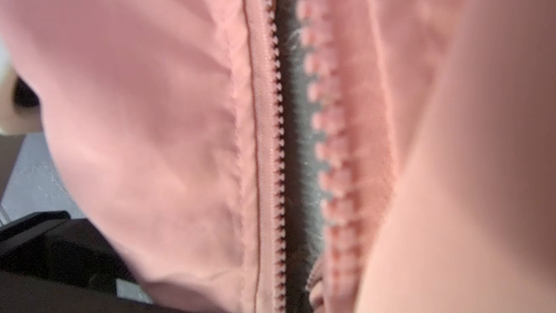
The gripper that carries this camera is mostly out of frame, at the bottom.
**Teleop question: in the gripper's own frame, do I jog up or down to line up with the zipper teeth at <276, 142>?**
Go up.

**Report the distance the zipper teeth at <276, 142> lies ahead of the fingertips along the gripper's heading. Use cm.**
1.4 centimetres in the pointing direction.

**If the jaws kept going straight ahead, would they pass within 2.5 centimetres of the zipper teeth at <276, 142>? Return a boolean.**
false

